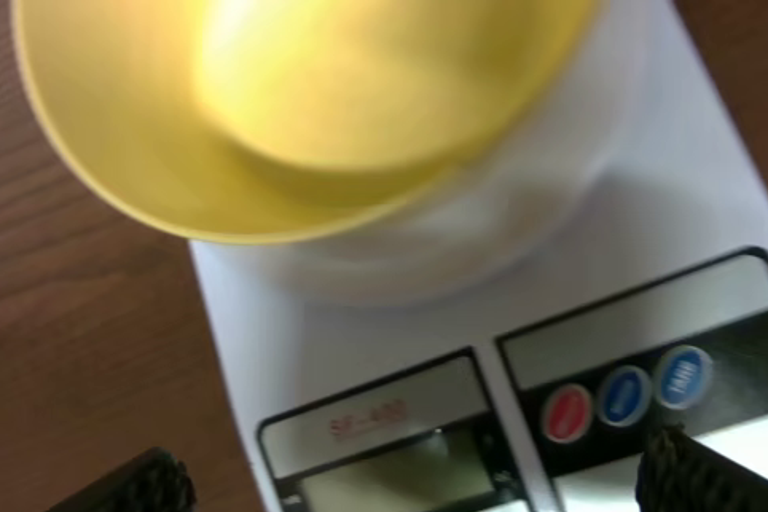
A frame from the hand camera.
Operator: How far must I translate sideways so my jaws align with the scale @ (725, 208)?
Robot: 0.08 metres to the right
Operator: How far the fingers are from the bowl @ (295, 96)?
Robot: About 0.10 metres
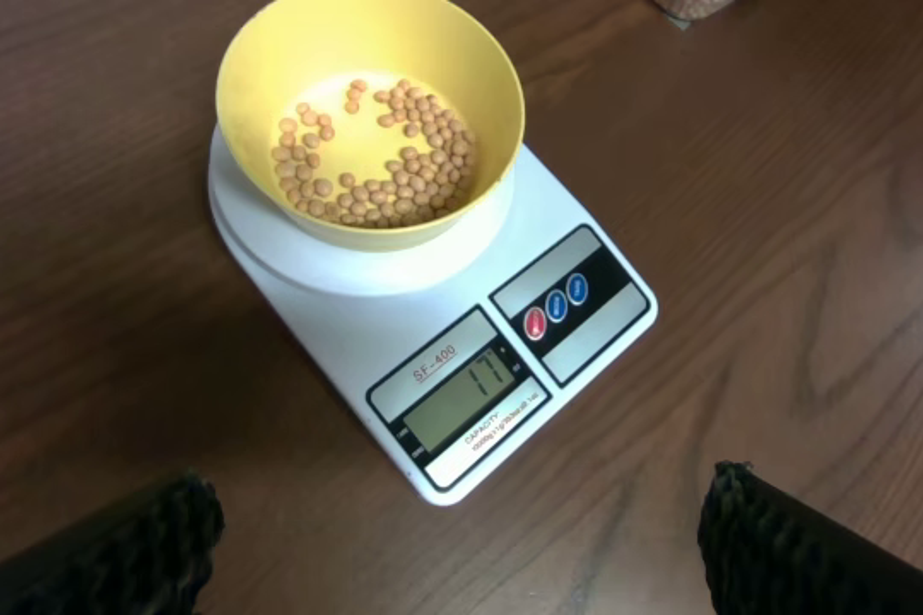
Operator: How far must I translate sideways so my jaws align with the bowl @ (370, 103)?
Robot: 0.05 metres to the left
Operator: How far the fingers are from the scale @ (479, 357)?
Robot: About 0.16 metres
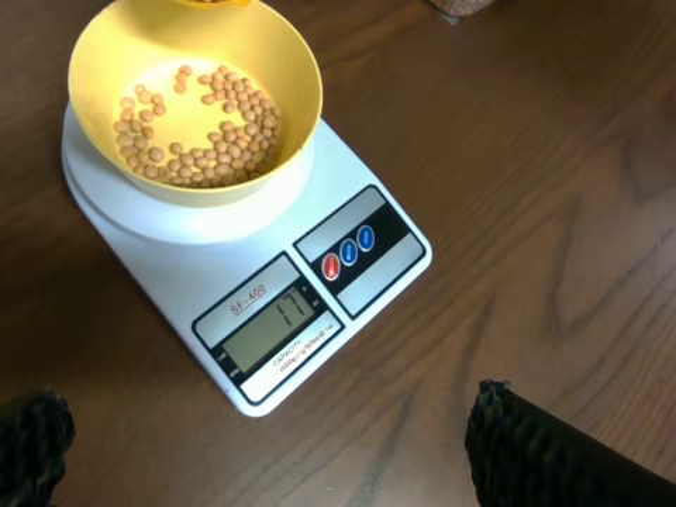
Operator: How far must I translate sideways so my jaws align with the scale @ (385, 224)?
Robot: 0.07 metres to the right
Operator: How far the fingers are from the bowl @ (102, 57)?
Robot: About 0.20 metres
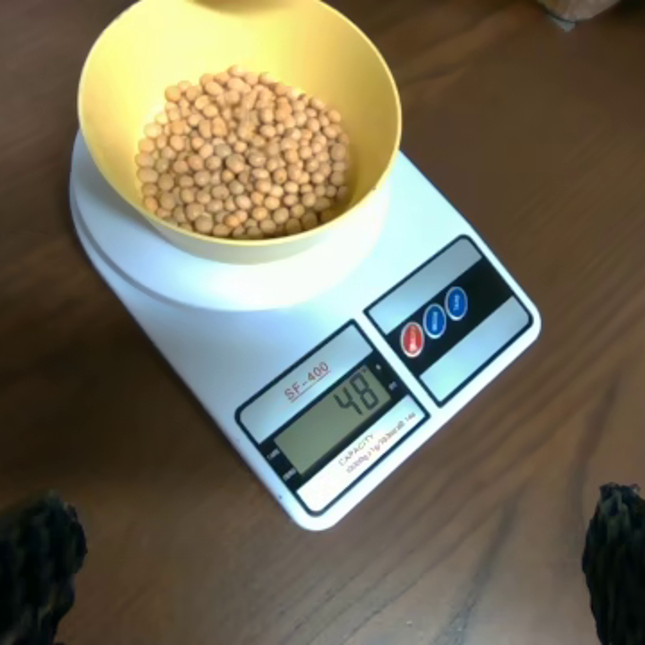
Operator: How far must I translate sideways so my jaws align with the pale yellow-green bowl @ (364, 104)?
Robot: 0.01 metres to the right
Operator: How far the fingers are from the white scale @ (298, 350)?
Robot: About 0.16 metres
